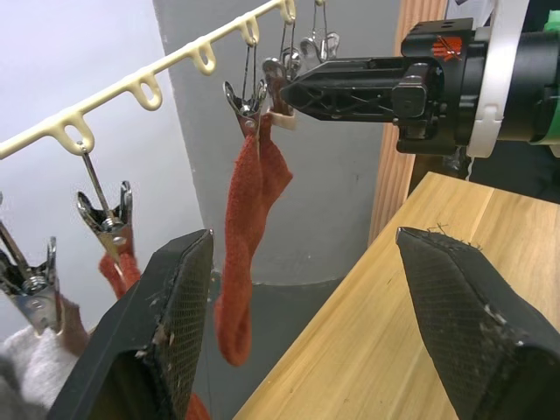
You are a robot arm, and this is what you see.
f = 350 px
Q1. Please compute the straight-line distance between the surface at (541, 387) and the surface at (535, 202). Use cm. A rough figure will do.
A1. They're about 52 centimetres apart.

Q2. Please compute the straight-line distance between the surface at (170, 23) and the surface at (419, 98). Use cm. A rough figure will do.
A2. They're about 85 centimetres apart.

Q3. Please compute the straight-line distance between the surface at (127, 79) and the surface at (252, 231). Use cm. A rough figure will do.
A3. They're about 11 centimetres apart.

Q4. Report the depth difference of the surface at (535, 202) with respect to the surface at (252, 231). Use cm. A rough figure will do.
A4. The surface at (535, 202) is farther by 25 centimetres.

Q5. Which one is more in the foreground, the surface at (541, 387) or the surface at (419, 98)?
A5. the surface at (541, 387)

